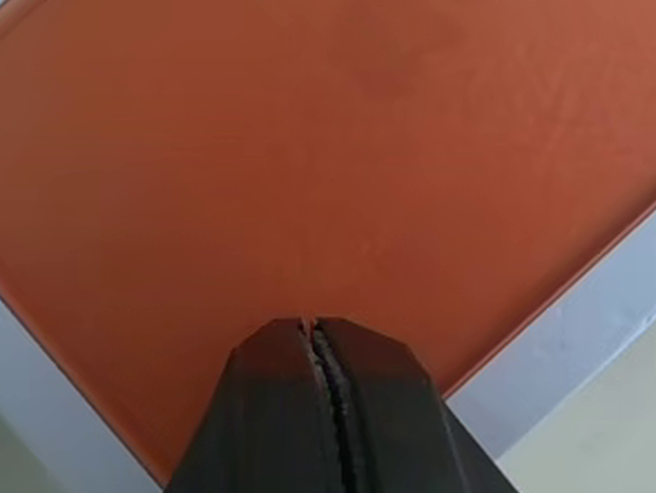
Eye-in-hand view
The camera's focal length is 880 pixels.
Tell me the distance between the camera and point (378, 304).
(A) 4.0 in
(B) 6.2 in
(C) 2.6 in
-> (A)
Between point (447, 360) and point (235, 400), which is further from where the shot was taken?
(A) point (235, 400)
(B) point (447, 360)
-> (B)
How far is point (378, 304) located from point (503, 50)?
(A) 4.1 in
(B) 1.3 in
(C) 2.4 in
-> (B)
What is the distance between the camera and point (581, 61)?
(A) 2.2 in
(B) 1.1 in
(C) 4.3 in
-> (C)
How far is point (503, 50) from where the picture was taken?
(A) 4.3 in
(B) 2.0 in
-> (A)
Not the pixel distance, the real one: how far is point (447, 360) from point (581, 61)?
(A) 2.3 in
(B) 1.5 in
-> (B)
If I drew a straight line from point (335, 132) to point (456, 257), how long would it be?
(A) 0.4 in
(B) 0.8 in
-> (B)
